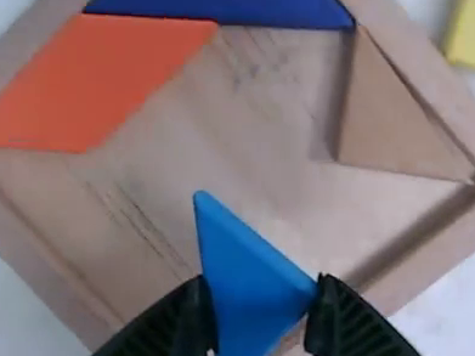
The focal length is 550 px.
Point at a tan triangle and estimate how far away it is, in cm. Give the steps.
Position in the image: (389, 134)
Edges: (341, 161), (417, 101)
Size in the image = sqrt((417 - 341)^2 + (161 - 101)^2) = 97 px
Physical size: about 2.8 cm
Distance = focal length * physical size / size in the image = 550 * 2.8 / 97 = 15.9 cm
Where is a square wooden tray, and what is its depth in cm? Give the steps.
Position in the image: (92, 226)
Edges: (49, 305), (393, 0)
Size in the image = sqrt((393 - 49)^2 + (305 - 0)^2) = 460 px
Physical size: about 13.7 cm
Distance = focal length * physical size / size in the image = 550 * 13.7 / 460 = 16.4 cm
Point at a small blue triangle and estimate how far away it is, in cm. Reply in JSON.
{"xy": [263, 293], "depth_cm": 12.4}
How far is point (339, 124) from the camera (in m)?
0.158
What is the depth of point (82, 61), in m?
0.158
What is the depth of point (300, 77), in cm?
15.8
